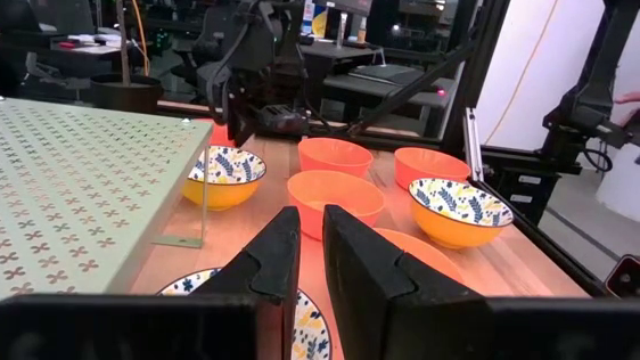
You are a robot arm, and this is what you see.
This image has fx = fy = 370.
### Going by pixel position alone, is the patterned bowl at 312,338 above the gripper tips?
No.

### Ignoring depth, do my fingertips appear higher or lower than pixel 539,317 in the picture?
Higher.

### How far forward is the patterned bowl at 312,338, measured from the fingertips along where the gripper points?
About 0.085 metres.

